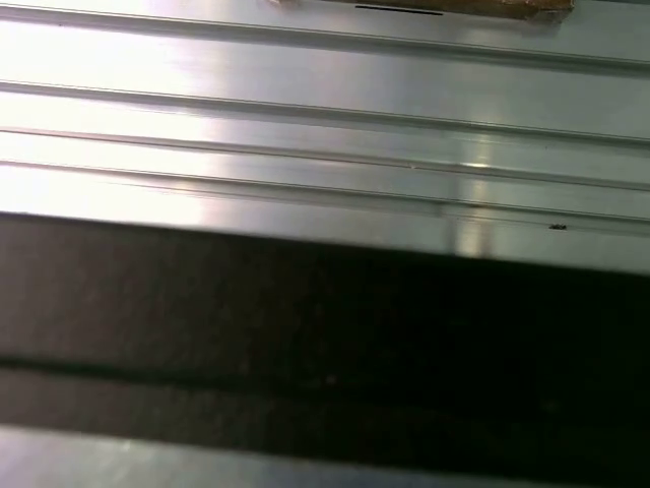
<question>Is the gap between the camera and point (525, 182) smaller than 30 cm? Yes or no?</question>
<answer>Yes</answer>
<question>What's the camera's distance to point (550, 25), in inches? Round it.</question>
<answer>8 in</answer>
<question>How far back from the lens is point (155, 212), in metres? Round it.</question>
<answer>0.20 m</answer>
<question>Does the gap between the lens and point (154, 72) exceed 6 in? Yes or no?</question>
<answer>Yes</answer>
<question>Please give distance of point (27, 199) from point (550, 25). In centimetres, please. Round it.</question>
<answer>28 cm</answer>
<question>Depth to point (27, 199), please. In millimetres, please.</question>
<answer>203 mm</answer>
